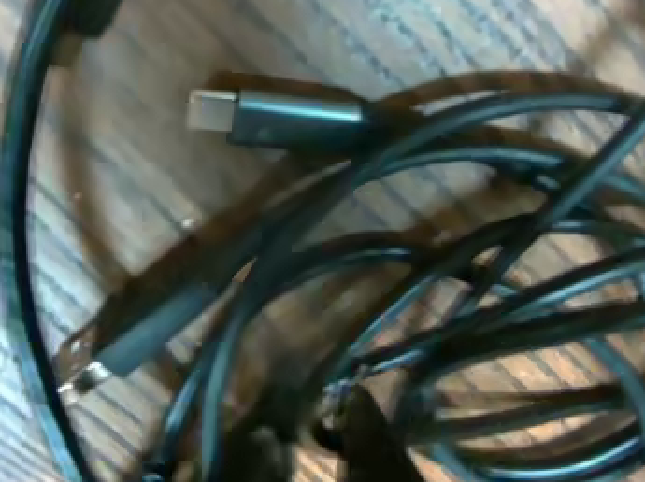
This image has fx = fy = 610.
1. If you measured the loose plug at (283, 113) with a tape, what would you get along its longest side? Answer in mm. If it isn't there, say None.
32 millimetres
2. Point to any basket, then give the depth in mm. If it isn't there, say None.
None
